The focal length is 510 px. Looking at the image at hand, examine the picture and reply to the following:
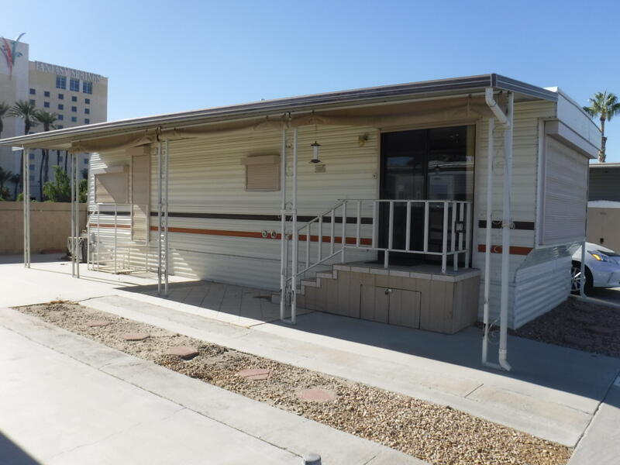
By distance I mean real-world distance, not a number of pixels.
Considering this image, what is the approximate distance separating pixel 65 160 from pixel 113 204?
72138 millimetres

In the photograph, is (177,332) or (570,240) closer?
(177,332)

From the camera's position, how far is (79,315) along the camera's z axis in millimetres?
7035

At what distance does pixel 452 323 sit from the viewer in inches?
248

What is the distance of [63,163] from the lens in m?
77.5

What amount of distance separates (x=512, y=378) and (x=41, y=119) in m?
64.7

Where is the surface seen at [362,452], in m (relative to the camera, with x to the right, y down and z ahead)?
(0.34, 1.43, 3.29)

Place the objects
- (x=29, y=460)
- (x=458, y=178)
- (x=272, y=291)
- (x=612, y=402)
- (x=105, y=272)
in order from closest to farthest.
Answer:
(x=29, y=460) < (x=612, y=402) < (x=458, y=178) < (x=272, y=291) < (x=105, y=272)

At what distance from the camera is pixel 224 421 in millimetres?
3727

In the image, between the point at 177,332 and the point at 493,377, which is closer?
the point at 493,377

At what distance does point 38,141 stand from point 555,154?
997 centimetres

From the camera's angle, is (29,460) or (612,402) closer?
(29,460)

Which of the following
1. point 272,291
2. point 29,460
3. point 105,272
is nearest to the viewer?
point 29,460

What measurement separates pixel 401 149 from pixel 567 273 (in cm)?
405

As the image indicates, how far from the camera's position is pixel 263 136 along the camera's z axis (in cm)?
924

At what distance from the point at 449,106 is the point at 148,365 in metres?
4.14

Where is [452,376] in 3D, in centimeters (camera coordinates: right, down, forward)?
(136, 137, 483)

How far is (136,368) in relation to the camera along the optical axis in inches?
191

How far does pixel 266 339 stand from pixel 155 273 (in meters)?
6.00

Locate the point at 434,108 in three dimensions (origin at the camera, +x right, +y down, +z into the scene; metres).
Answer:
(1.41, -1.41, 5.71)

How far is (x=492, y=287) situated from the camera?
679 cm

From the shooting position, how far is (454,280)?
6199mm

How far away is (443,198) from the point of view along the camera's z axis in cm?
733
